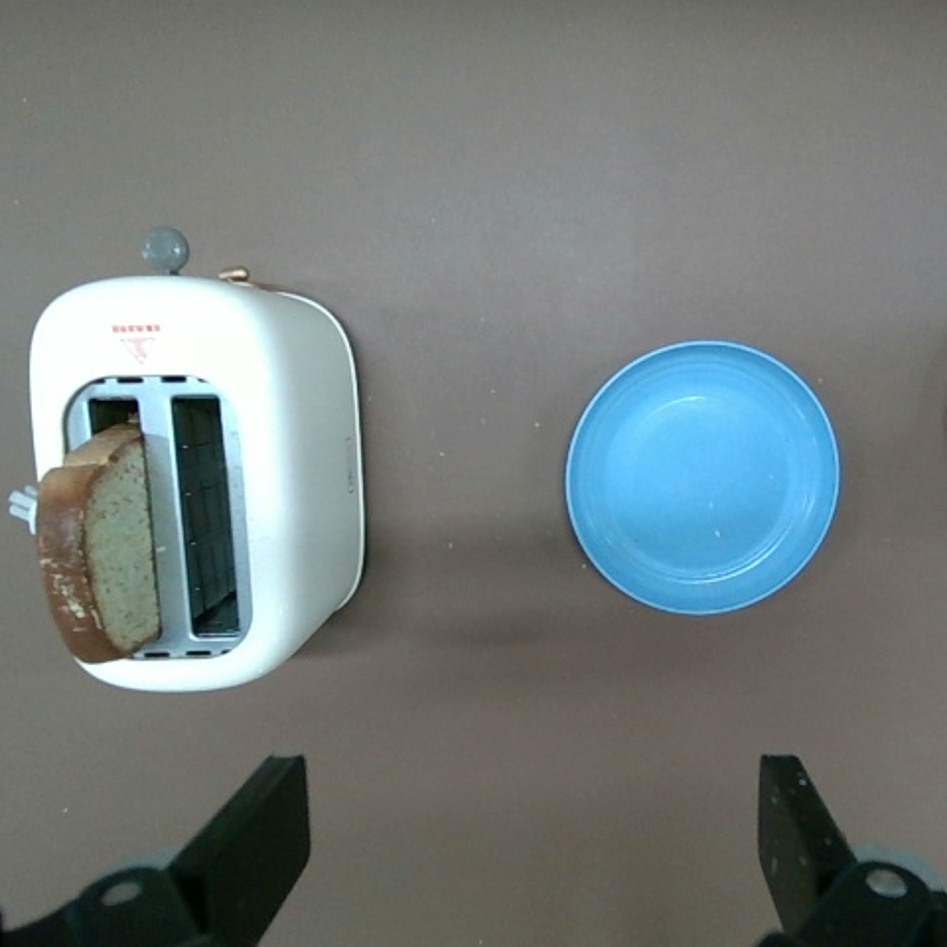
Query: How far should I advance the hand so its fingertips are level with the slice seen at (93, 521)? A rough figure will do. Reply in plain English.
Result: In the gripper's forward direction, the gap from the tips to the slice seen at (93, 521) measures 18 cm.
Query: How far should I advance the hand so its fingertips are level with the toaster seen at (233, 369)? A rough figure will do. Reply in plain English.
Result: In the gripper's forward direction, the gap from the tips to the toaster seen at (233, 369) measures 23 cm.
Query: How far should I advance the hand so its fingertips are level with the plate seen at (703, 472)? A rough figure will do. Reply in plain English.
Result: In the gripper's forward direction, the gap from the tips to the plate seen at (703, 472) measures 41 cm.
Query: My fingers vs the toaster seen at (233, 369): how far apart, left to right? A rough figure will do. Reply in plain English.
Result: Centering the tool tip on the toaster seen at (233, 369) calls for a sideways translation of 17 cm to the left.
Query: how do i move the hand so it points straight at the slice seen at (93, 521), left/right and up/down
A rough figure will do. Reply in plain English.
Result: Lining up the fingers on the slice seen at (93, 521) means moving them 21 cm to the left and 3 cm up.
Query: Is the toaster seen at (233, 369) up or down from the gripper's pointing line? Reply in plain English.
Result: In the gripper's frame, the vertical direction toward the toaster seen at (233, 369) is up.
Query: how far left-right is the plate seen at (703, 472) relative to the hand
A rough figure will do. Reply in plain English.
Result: The sideways correction needed to align the end effector with the plate seen at (703, 472) is 10 cm to the right.
